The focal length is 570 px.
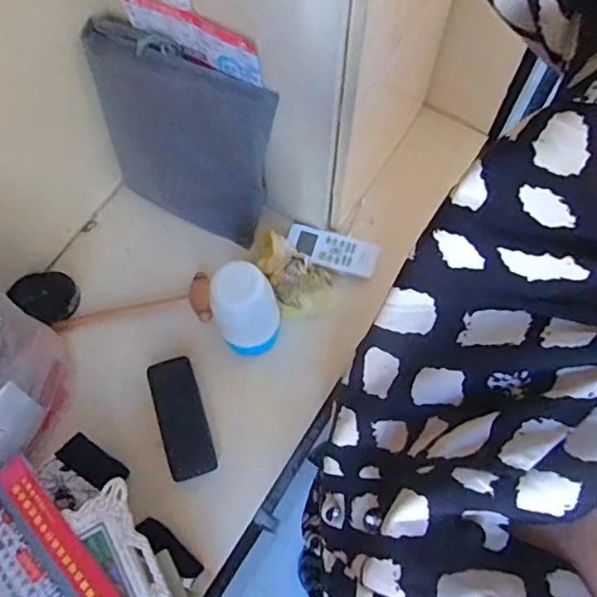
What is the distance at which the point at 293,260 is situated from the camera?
77.5 cm

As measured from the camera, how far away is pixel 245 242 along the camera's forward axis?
842 mm

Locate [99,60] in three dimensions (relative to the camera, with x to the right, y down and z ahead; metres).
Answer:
(-0.229, -0.274, 0.653)

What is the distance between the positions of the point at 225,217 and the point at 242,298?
0.23 m

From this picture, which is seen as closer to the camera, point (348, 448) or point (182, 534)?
point (348, 448)

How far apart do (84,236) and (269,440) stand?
0.41 m

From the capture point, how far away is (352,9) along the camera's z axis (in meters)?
0.49

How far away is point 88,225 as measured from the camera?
2.787 ft

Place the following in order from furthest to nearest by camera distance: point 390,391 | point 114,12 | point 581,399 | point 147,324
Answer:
point 147,324 > point 114,12 > point 390,391 > point 581,399

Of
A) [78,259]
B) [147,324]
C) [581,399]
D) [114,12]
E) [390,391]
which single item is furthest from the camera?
[78,259]

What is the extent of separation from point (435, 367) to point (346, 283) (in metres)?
0.55

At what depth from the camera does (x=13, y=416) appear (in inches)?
25.11

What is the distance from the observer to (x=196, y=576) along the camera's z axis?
64.4 cm

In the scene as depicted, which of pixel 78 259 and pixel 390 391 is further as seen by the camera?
pixel 78 259

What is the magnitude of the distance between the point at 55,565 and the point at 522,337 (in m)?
0.57

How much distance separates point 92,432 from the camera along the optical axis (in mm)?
696

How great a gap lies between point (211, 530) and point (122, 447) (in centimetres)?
14.8

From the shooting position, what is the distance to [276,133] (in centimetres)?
67.3

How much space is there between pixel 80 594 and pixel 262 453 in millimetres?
251

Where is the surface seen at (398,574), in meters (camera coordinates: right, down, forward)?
(0.036, 0.099, 0.203)

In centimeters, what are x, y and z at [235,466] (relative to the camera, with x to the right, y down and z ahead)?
(-8.0, 21.1, 71.2)

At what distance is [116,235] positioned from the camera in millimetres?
863

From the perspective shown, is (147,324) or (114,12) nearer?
(114,12)
